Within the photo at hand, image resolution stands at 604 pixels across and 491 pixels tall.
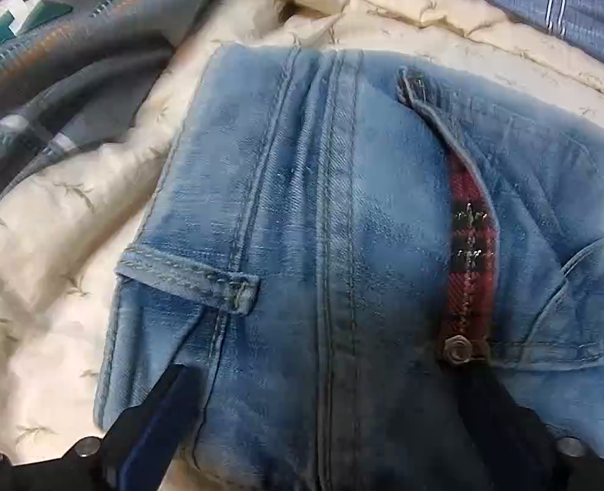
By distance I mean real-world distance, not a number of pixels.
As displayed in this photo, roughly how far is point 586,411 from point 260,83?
17.0 cm

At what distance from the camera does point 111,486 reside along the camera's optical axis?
5.7 cm

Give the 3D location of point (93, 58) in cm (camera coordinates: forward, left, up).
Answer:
(16.5, 11.7, 10.6)

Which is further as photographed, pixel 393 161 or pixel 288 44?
pixel 288 44

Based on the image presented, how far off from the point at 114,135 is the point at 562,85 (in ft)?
1.111

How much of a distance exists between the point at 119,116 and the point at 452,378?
0.211 metres

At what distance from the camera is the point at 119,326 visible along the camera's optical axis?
104mm

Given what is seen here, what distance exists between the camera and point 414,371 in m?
0.094

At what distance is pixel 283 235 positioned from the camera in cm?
10.7

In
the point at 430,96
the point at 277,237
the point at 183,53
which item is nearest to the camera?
the point at 277,237

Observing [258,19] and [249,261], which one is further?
[258,19]

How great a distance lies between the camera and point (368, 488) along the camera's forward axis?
8.4 centimetres

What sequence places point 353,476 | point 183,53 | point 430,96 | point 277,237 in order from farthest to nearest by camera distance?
point 183,53, point 430,96, point 277,237, point 353,476

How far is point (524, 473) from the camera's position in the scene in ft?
0.188

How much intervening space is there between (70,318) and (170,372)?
0.285ft

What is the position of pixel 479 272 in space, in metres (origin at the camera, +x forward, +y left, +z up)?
(0.102, -0.053, -0.008)

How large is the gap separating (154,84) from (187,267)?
16.6 centimetres

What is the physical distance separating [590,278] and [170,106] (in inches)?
8.87

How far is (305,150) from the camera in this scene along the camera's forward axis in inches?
4.64

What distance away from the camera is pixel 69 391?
0.413 ft

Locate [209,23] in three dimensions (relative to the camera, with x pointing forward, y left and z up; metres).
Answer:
(0.217, 0.065, 0.153)

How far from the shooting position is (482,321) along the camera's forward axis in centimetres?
9.7

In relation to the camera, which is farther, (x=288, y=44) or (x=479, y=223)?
(x=288, y=44)
